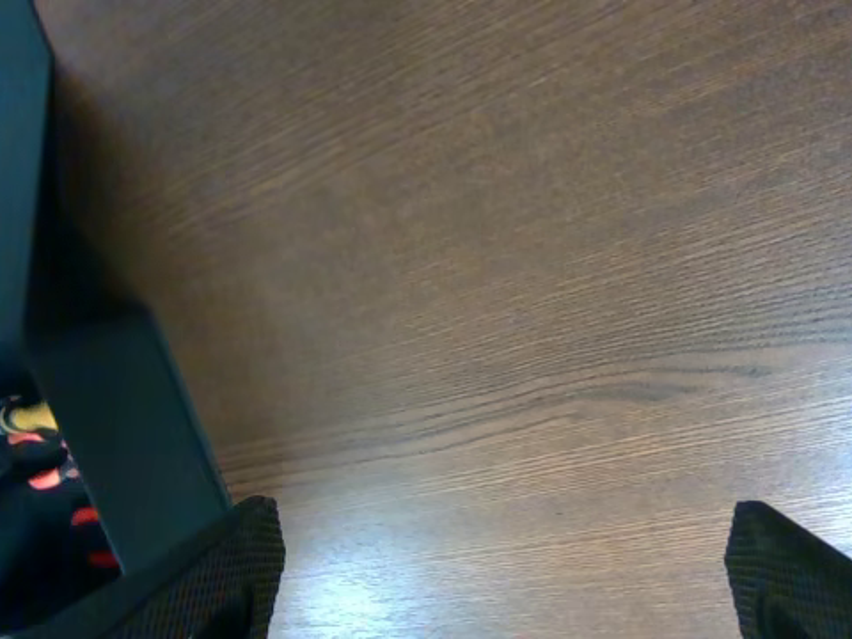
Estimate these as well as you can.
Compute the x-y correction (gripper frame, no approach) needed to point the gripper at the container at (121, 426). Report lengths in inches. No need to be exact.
9 inches to the left, 5 inches down.
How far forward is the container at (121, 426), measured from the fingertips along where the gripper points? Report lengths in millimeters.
213 millimeters.
